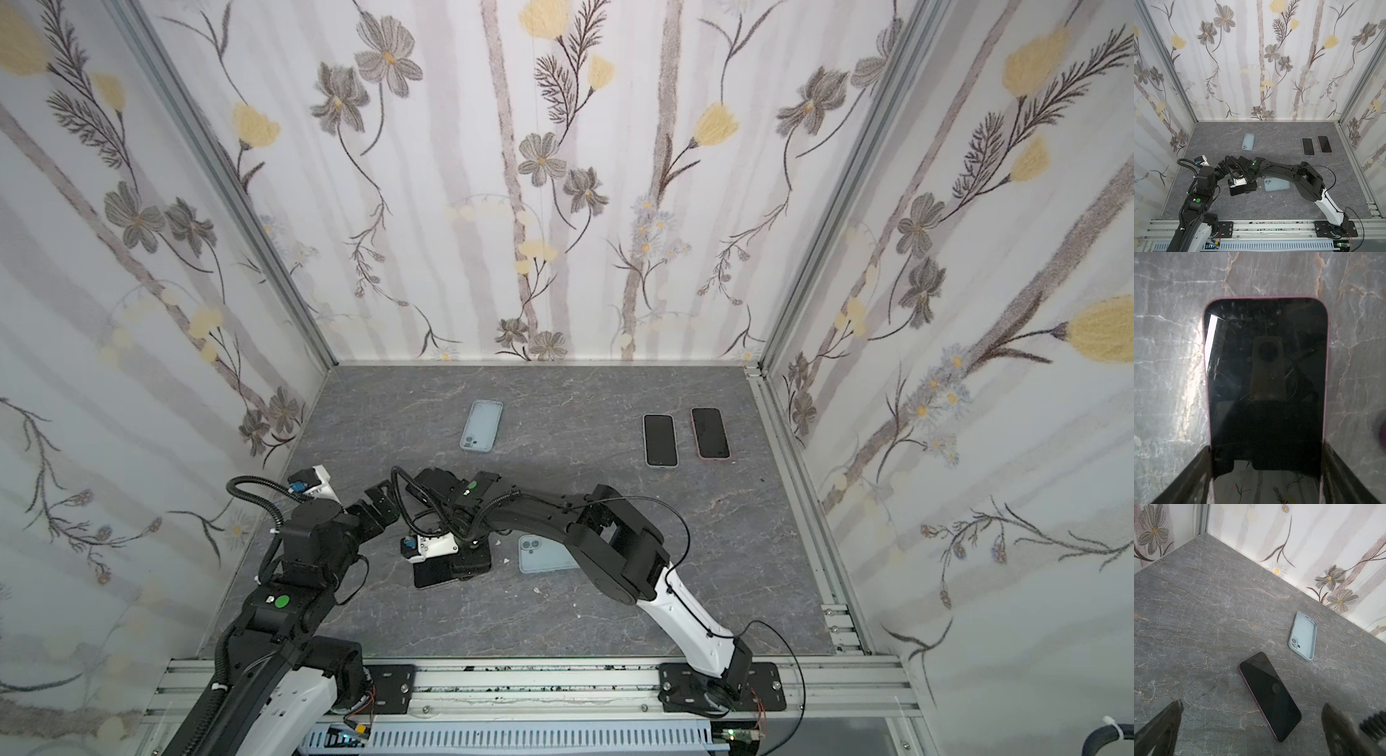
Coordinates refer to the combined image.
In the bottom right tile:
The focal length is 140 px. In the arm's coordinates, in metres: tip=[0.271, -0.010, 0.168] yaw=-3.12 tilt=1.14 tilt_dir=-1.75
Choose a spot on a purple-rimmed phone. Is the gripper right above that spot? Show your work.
Purple-rimmed phone: at (1270, 695)
Spot straight below the gripper: (1208, 726)
Gap right in the image ≈ 0.108 m
Gap up in the image ≈ 0.048 m
Image right, in the arm's axes = (cos(yaw), sin(yaw)) = (cos(-3.12), sin(-3.12)) = (-1.000, -0.022)
Image up, in the arm's axes = (-sin(yaw), cos(yaw)) = (0.022, -1.000)
Move = gap right × image right + gap up × image up = 0.108 × (-1.000, -0.022) + 0.048 × (0.022, -1.000) = (-0.107, -0.050) m
New position = tip + move = (0.271, -0.010) + (-0.107, -0.050) = (0.164, -0.060) m
Length of the move = √((-0.107)² + (-0.050)²) = 0.118 m
Lined up (within 0.02 m)? 0.118 ≥ 0.02, so no
